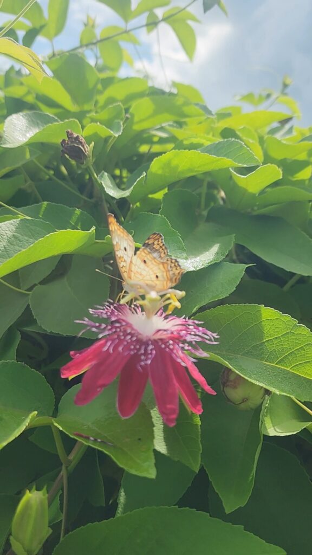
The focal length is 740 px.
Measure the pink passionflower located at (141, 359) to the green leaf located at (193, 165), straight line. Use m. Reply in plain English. From the pink passionflower located at (141, 359) to the green leaf located at (193, 165) it is 0.149 m.
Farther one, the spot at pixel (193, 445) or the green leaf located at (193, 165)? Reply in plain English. Depth comparison of the spot at pixel (193, 445) and the green leaf located at (193, 165): the farther is the green leaf located at (193, 165).
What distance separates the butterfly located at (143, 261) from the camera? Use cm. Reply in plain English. The butterfly located at (143, 261) lies at roughly 37.2 cm from the camera.
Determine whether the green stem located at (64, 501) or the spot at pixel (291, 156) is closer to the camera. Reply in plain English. Looking at the green stem located at (64, 501) and the spot at pixel (291, 156), the camera sits closer to the green stem located at (64, 501).
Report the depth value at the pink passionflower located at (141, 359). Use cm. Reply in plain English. In this image, the depth of the pink passionflower located at (141, 359) is roughly 35.1 cm.
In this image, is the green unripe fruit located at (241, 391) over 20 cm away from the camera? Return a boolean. true
